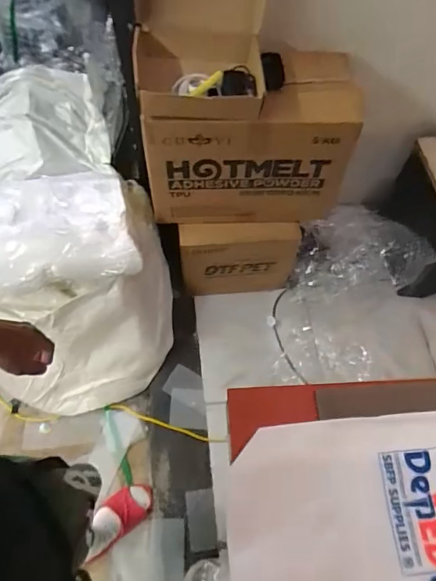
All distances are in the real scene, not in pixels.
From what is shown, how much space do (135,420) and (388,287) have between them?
0.96 metres

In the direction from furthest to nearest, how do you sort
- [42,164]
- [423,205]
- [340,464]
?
[423,205]
[42,164]
[340,464]

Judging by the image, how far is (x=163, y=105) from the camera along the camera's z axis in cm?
95.3

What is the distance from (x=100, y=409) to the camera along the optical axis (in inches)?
57.00

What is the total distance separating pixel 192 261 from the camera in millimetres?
1406

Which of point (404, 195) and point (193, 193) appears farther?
point (404, 195)

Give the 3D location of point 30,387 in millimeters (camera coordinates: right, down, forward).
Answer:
(-569, 298, 1337)

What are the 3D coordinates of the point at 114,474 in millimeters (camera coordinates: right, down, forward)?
(-321, 575, 1353)

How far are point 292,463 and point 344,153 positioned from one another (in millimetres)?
864

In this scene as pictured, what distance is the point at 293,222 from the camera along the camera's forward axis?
1371 mm

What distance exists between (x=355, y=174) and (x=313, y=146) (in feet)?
2.06

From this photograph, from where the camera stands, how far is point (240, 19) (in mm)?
1130

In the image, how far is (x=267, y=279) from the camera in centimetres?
154.6

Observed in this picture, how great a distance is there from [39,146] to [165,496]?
1152 millimetres

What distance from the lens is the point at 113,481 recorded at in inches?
52.71

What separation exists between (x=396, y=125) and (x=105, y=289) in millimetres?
1031

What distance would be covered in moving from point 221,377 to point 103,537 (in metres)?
0.58

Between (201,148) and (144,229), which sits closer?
(201,148)

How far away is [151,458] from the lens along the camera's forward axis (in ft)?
4.42

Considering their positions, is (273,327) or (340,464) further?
(273,327)

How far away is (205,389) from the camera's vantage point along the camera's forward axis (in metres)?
1.45

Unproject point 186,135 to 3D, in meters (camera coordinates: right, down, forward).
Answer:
(-0.072, -0.363, 1.036)

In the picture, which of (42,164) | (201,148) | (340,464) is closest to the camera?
(340,464)
